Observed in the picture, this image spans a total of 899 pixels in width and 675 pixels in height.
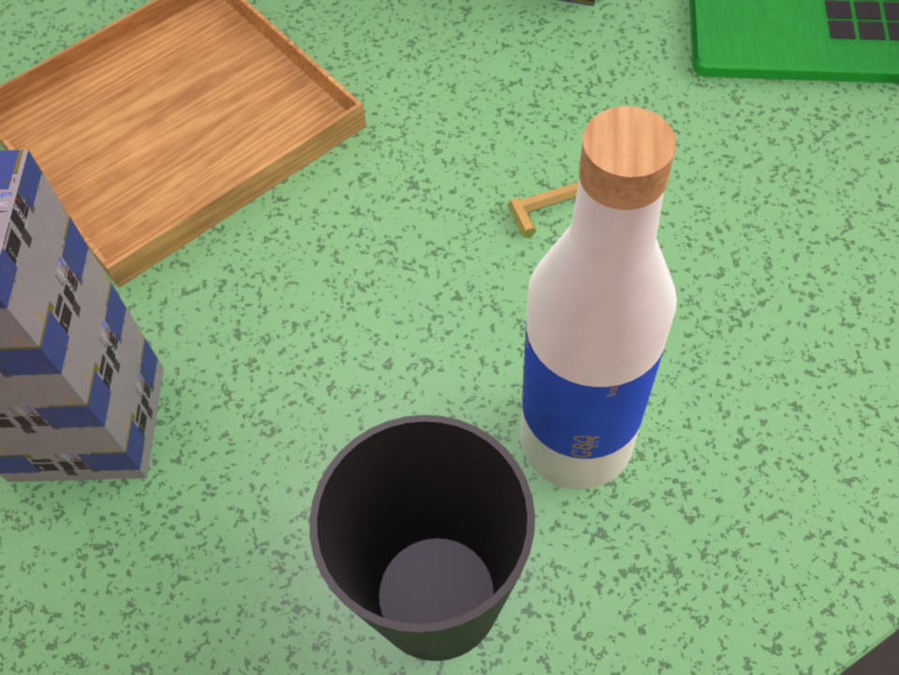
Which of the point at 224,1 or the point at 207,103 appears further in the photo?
the point at 224,1

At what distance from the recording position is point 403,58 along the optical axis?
65.9 centimetres

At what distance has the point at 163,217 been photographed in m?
0.595

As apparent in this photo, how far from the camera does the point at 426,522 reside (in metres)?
0.470

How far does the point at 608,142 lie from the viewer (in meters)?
0.315

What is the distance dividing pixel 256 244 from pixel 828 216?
0.343 meters

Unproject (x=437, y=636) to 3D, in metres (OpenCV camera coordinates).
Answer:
(-0.004, 0.114, 0.370)

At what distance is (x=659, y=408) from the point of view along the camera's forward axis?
1.708 feet

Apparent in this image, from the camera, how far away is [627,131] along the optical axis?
12.46 inches

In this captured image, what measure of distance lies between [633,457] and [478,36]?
1.057ft

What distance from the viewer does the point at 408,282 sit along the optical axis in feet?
1.861

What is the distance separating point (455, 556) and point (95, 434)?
0.602ft

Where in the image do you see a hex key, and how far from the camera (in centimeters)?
[536,203], 58.4 centimeters

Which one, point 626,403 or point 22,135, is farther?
point 22,135

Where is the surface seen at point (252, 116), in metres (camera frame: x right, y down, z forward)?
(-0.129, -0.144, 0.634)

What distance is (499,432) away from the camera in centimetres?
51.7

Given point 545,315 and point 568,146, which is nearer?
point 545,315

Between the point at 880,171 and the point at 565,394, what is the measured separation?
30.8cm
